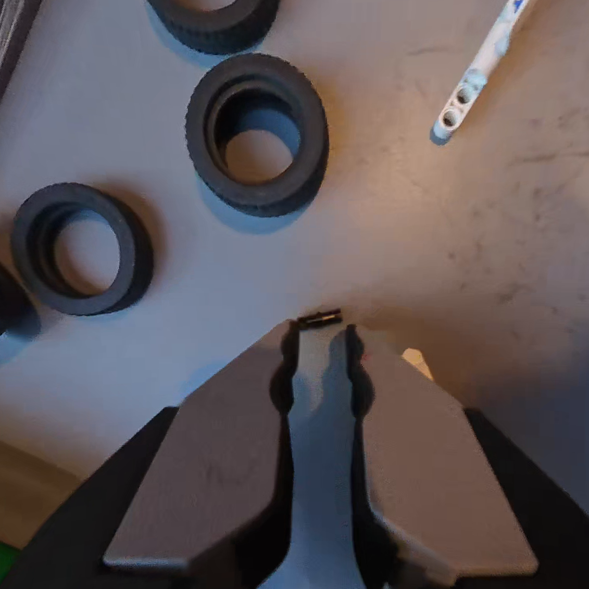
What distance is the long white holed beam located at (522, 2) from the camera at in centimeters? -> Around 13.8cm.
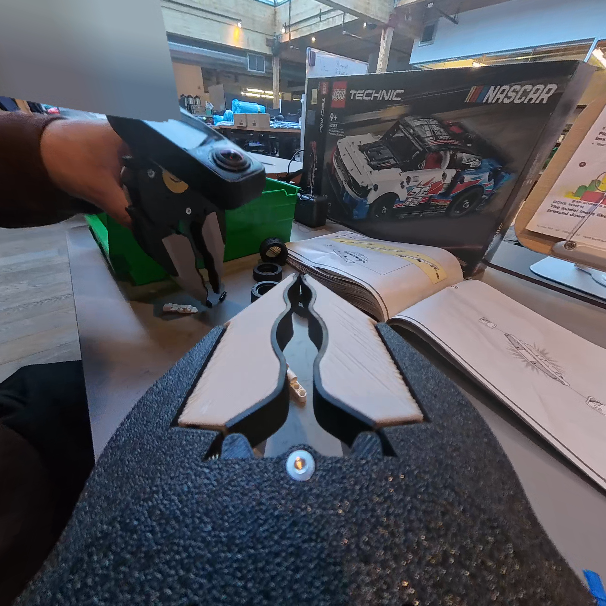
What distance is the spot at (300, 320) from the camera at in centimeters? -> Around 30.6cm.
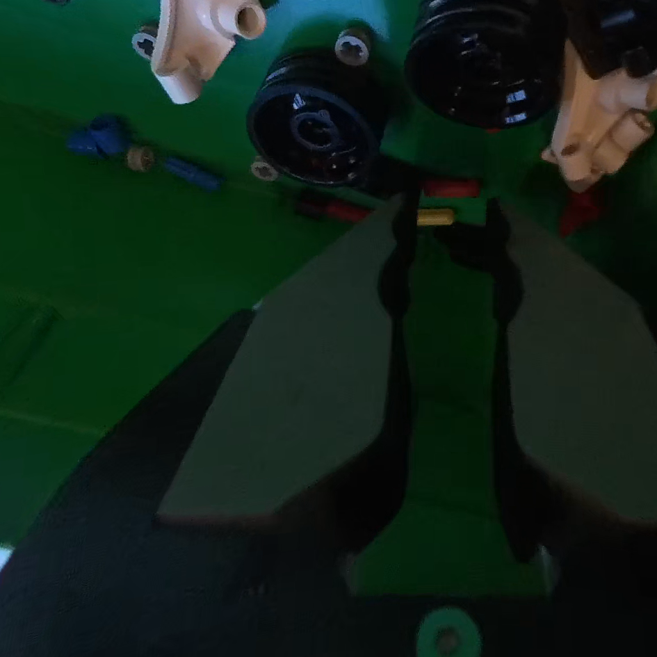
What distance is the short yellow pin located at (434, 217) from the camera at in centimeters? -> Around 15.7cm.
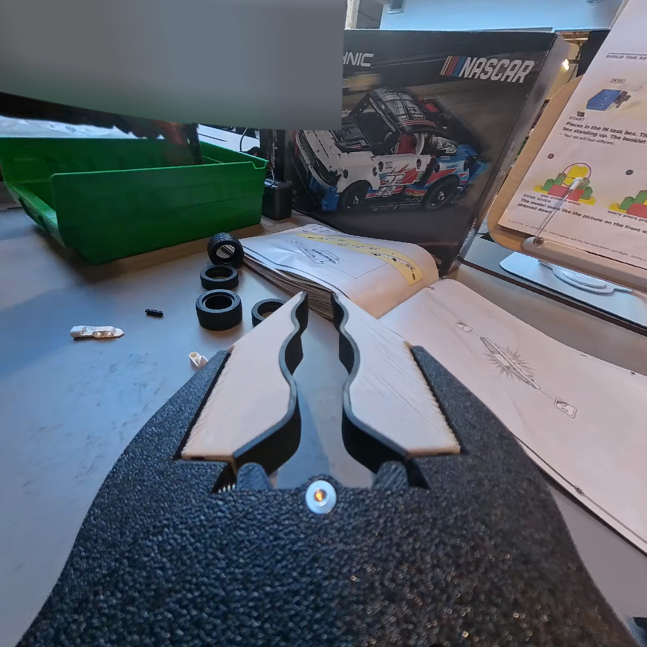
What distance is the spot at (603, 460) from the camera at in centimeters? -> Around 20.6cm.
